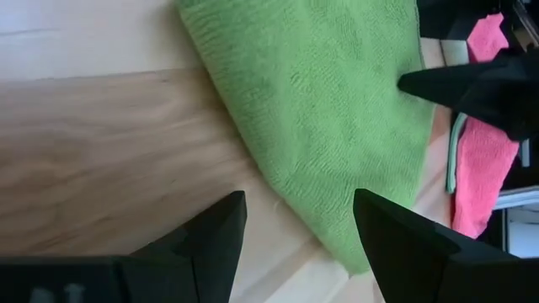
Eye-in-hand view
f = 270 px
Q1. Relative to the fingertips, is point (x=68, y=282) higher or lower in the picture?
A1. Point (x=68, y=282) is lower in the picture.

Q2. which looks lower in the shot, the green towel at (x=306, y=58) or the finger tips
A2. In the shot, the finger tips appear lower than the green towel at (x=306, y=58).

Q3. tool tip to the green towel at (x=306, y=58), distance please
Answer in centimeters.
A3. It's 6.1 centimeters.

